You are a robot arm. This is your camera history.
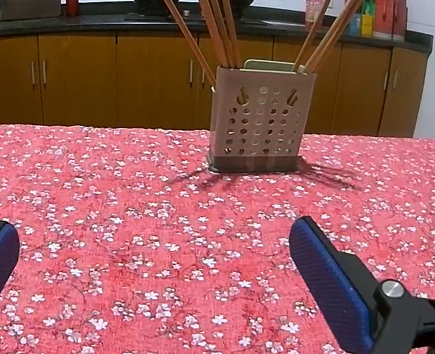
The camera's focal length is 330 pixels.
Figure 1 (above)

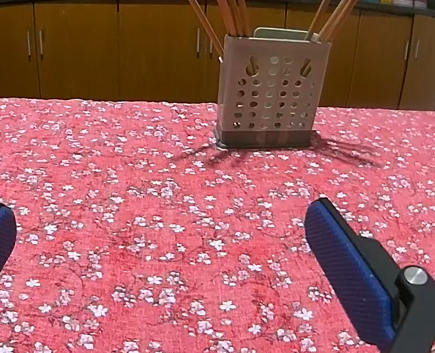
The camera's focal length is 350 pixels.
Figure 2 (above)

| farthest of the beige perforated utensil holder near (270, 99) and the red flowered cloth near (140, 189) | the beige perforated utensil holder |
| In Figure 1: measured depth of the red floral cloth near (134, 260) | 0.285m |
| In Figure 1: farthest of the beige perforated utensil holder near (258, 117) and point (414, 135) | point (414, 135) |
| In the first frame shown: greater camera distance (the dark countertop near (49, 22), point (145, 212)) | the dark countertop near (49, 22) |
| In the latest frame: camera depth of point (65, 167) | 0.371m |
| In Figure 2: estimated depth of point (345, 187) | 0.391m |
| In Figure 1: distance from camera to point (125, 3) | 1.738m |
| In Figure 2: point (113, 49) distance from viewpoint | 1.399m |
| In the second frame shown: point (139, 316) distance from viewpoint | 0.228m |
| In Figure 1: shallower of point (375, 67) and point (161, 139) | point (161, 139) |
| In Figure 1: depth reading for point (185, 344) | 0.216m |
